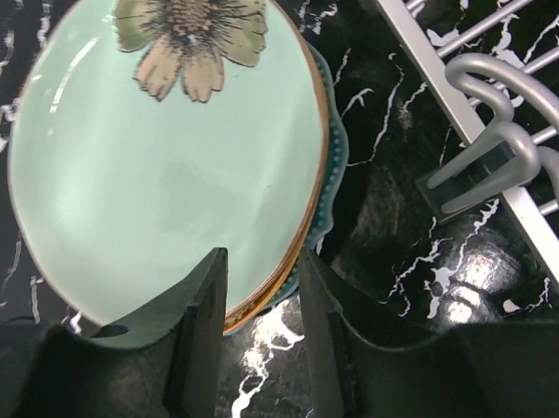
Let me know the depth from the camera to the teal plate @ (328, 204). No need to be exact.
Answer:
Approx. 186 mm
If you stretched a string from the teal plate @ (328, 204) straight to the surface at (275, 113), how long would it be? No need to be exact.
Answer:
Approx. 51 mm
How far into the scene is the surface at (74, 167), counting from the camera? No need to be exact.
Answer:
Approx. 246 mm
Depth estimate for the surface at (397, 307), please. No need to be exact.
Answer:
Approx. 201 mm
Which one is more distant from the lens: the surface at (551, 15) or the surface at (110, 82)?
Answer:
The surface at (110, 82)
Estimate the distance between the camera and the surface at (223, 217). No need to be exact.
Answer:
Approx. 205 mm
